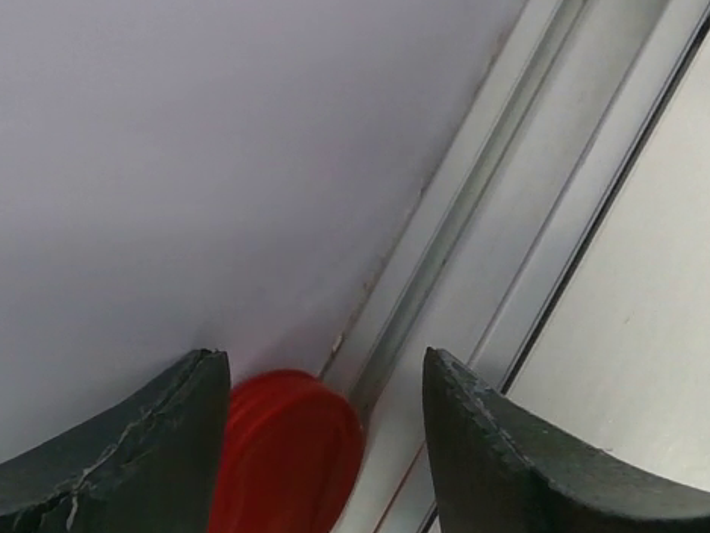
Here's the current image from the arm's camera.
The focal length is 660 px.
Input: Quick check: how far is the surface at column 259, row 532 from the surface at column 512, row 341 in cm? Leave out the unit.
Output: 7.6
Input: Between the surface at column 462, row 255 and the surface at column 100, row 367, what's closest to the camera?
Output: surface at column 100, row 367
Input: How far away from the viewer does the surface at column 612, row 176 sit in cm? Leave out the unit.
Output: 15.8
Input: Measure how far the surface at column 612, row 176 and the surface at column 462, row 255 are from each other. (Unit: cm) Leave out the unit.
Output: 3.9
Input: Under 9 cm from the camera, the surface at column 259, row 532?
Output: no
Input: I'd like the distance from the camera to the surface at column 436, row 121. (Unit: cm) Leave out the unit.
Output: 15.8
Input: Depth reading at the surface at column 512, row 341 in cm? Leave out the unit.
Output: 15.9
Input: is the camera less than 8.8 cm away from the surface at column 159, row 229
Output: no
